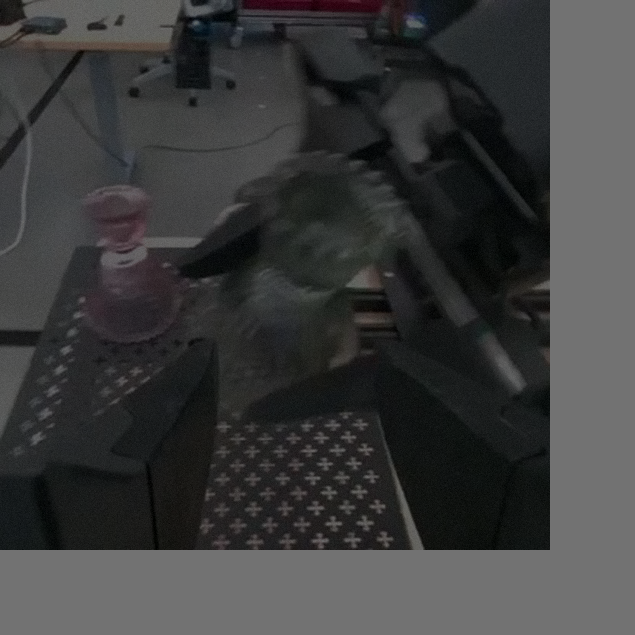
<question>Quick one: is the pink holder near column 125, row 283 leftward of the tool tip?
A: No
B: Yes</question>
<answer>B</answer>
